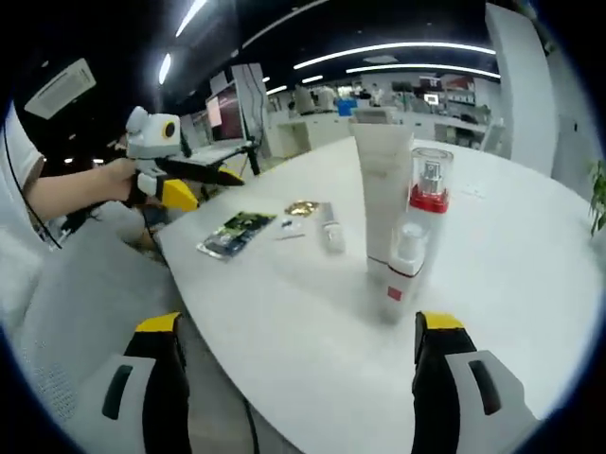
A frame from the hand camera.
The picture puts the surface at (275, 357) at a depth of 7.3 inches.
In camera coordinates, the surface at (402, 285) has a depth of 6.0 inches.
The distance between the lens and the surface at (385, 227) is 7.9 inches.
The surface at (240, 150) is at a depth of 25.6 inches.
The surface at (420, 133) lies at roughly 70.5 inches from the camera.
